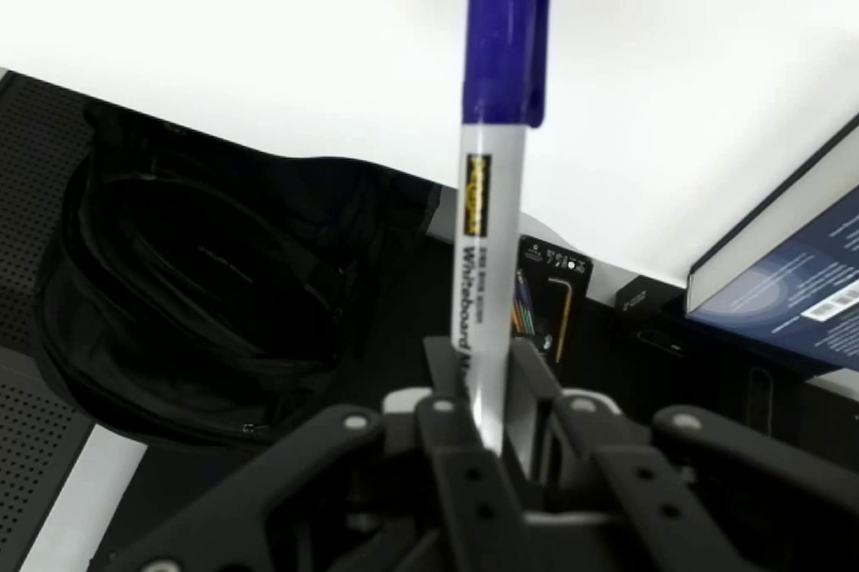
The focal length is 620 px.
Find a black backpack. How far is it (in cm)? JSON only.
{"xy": [205, 279], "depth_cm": 54.8}
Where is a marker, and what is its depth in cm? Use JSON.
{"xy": [491, 211], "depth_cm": 14.4}
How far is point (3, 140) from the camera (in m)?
0.781
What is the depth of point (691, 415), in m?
0.120
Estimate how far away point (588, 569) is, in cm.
8.6
